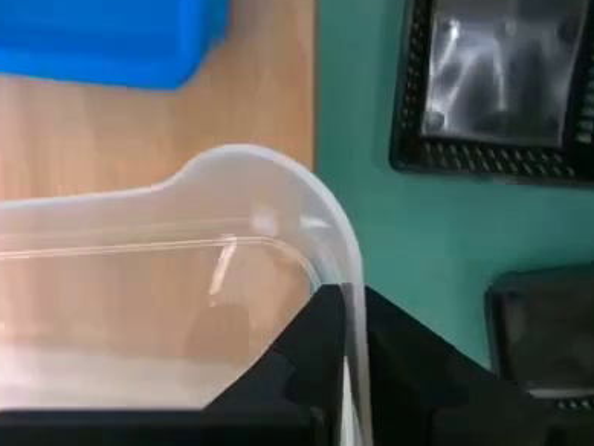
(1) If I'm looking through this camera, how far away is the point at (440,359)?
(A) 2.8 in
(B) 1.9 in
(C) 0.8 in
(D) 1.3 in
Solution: (A) 2.8 in
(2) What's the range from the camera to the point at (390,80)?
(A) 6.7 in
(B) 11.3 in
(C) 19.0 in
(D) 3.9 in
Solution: (B) 11.3 in
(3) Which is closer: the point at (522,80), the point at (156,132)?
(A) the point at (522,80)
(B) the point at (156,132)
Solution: (B) the point at (156,132)
